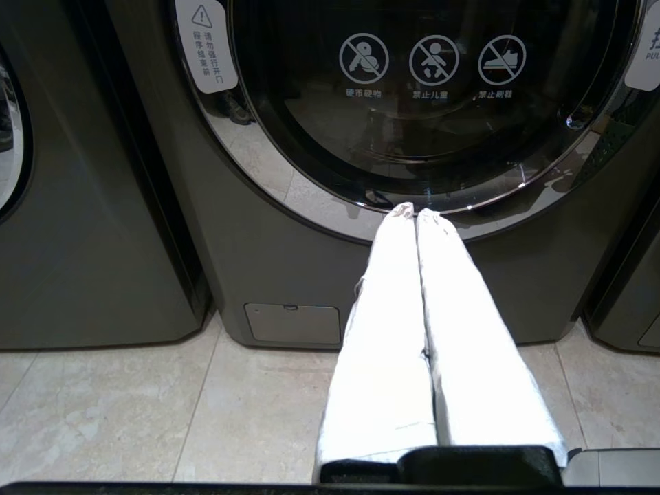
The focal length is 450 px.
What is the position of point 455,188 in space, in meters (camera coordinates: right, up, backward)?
(0.166, 0.079, -0.584)

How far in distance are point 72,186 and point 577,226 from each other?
2.292 feet

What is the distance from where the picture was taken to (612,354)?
0.82 metres

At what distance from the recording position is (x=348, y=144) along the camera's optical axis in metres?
0.55

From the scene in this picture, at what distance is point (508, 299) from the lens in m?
0.73

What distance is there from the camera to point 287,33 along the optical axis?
0.47 metres

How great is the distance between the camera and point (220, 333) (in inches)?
35.86

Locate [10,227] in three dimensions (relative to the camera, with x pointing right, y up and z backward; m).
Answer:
(-0.449, 0.027, -0.679)

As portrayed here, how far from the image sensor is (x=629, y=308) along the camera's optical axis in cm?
73.7

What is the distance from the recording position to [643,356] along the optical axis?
807 millimetres

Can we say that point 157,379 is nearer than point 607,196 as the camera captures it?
No

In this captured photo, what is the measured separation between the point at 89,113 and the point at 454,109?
0.43 meters

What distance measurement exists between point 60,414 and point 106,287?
249 mm

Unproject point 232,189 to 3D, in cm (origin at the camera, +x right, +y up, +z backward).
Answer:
(-12.5, 7.6, -60.0)

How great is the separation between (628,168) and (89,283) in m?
0.82

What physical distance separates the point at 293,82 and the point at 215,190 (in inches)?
7.21

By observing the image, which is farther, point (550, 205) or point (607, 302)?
point (607, 302)

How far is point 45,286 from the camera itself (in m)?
0.77

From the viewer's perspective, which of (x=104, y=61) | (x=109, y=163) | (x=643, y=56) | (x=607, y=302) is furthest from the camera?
(x=607, y=302)

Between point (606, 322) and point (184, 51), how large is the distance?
805mm

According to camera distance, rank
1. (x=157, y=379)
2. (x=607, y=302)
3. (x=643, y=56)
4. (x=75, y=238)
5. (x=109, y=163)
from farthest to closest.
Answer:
(x=157, y=379) > (x=607, y=302) > (x=75, y=238) > (x=109, y=163) > (x=643, y=56)

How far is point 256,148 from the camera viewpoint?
1.782 feet
